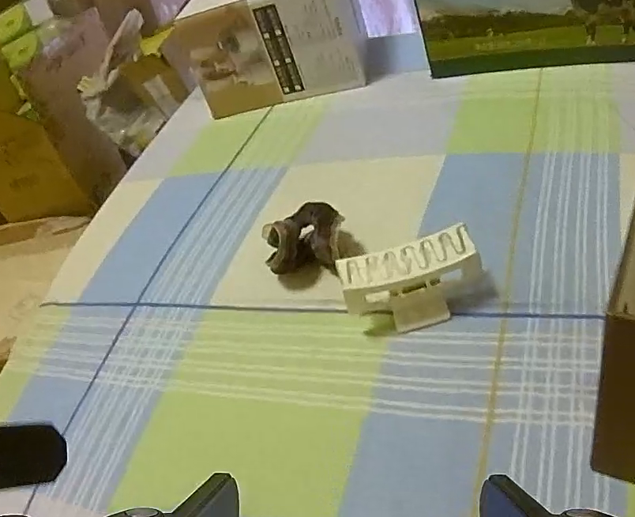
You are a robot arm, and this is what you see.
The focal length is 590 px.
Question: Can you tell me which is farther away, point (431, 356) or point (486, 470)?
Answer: point (431, 356)

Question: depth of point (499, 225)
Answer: about 415 millimetres

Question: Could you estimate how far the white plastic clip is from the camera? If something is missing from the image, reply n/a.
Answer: about 347 millimetres

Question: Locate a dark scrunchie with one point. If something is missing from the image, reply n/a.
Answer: (305, 246)

